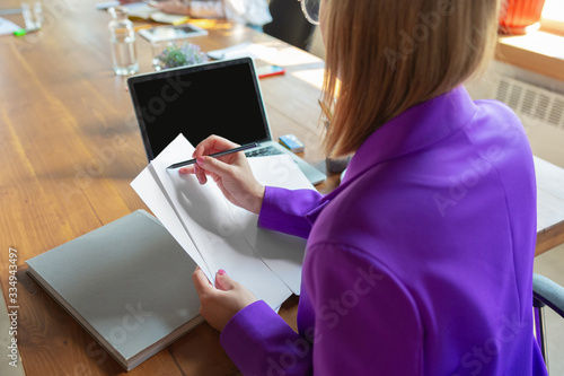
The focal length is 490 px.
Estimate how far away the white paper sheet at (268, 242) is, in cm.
90.8
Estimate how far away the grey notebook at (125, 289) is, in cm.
78.9
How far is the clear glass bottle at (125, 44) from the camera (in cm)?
173.8
